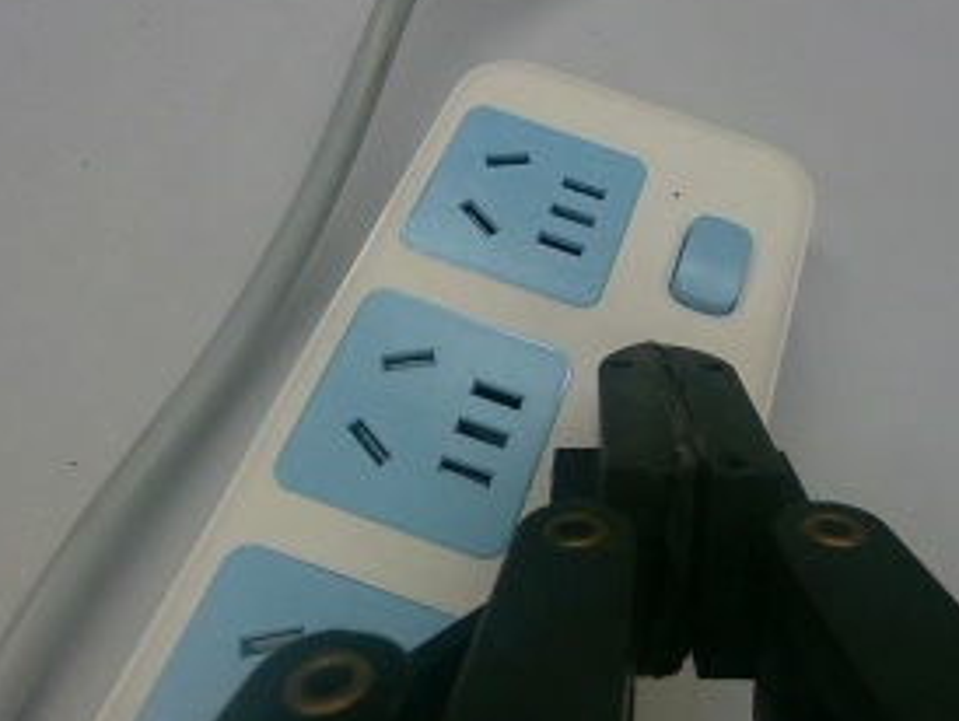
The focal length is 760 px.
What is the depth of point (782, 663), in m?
0.069
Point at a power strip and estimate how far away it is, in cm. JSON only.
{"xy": [593, 229], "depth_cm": 12.9}
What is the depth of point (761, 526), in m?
0.074
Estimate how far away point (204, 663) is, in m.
0.093
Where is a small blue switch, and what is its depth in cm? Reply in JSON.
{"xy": [712, 271], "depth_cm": 12.7}
